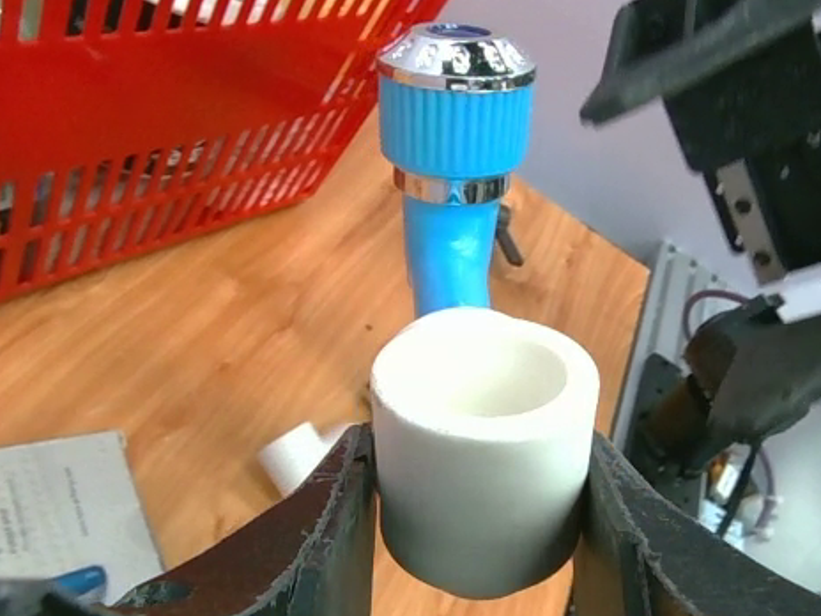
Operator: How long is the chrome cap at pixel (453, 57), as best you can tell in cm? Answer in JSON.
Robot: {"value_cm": 3.5}
